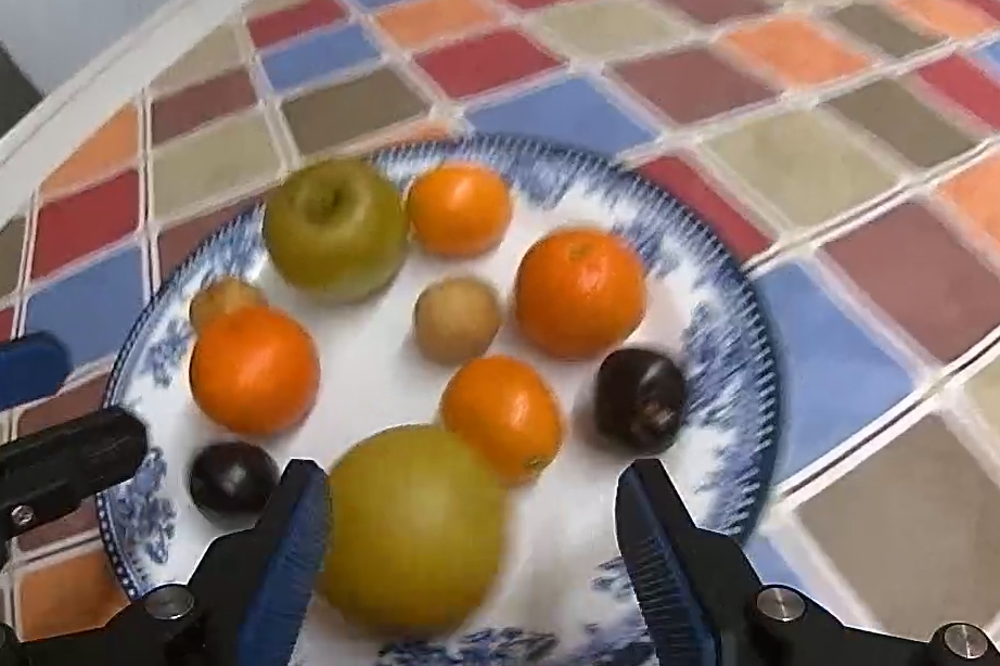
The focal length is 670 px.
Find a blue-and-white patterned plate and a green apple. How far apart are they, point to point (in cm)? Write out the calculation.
Blue-and-white patterned plate: at (556, 631), depth: about 14.1 cm
Green apple: at (333, 220), depth: about 20.3 cm
Offset in the image plane: about 11.9 cm
Depth offset = 20.3 - 14.1 = 6.2 cm
Distance = sqrt(offset in the image plane^2 + depth offset^2) = sqrt(11.9^2 + 6.2^2) = 13.4 cm
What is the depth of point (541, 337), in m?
0.194
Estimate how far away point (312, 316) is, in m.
0.228
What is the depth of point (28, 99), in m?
0.672
